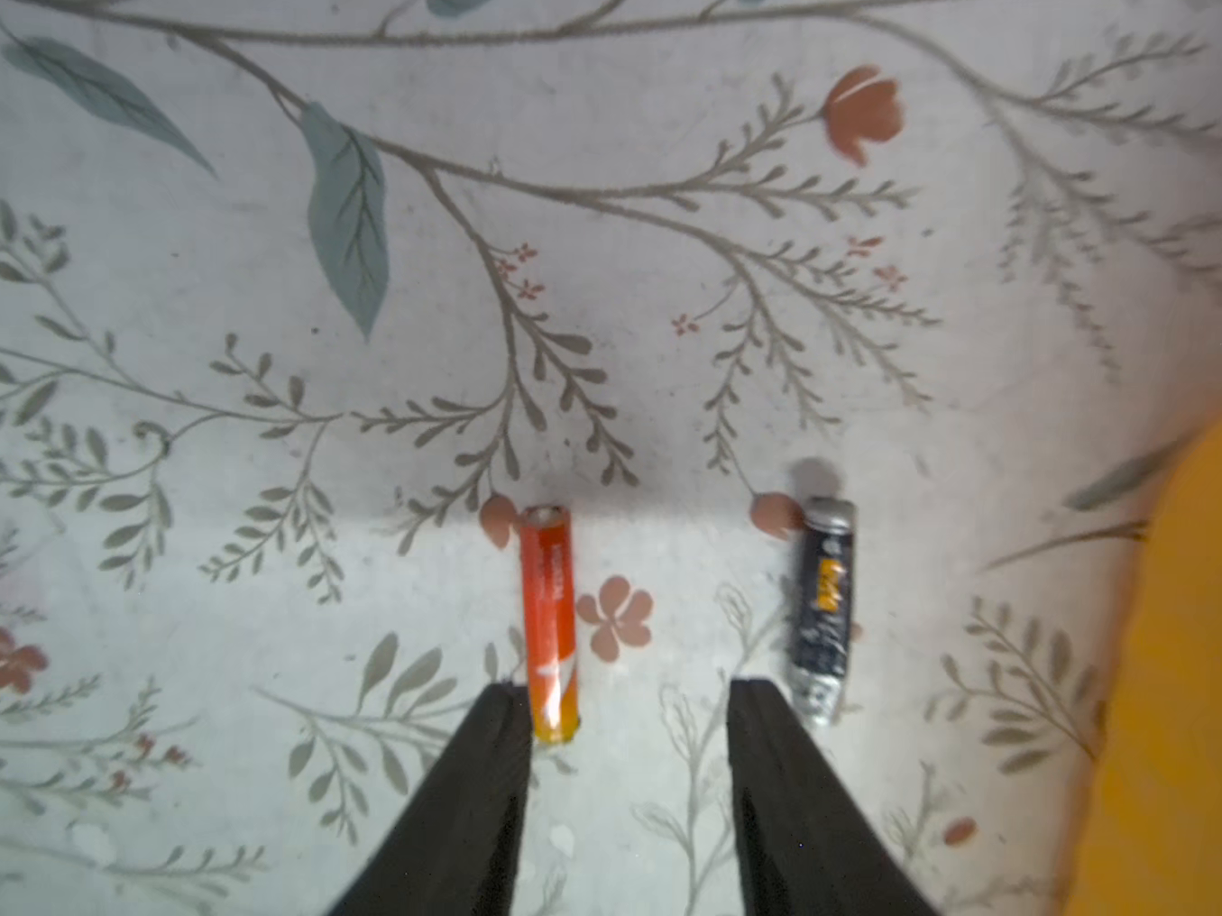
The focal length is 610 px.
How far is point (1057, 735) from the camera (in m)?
0.132
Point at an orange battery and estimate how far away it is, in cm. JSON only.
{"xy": [545, 527], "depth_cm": 11.8}
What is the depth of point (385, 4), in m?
0.113
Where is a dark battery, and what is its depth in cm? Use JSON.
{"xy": [827, 543], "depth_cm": 11.8}
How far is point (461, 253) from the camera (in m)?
0.119
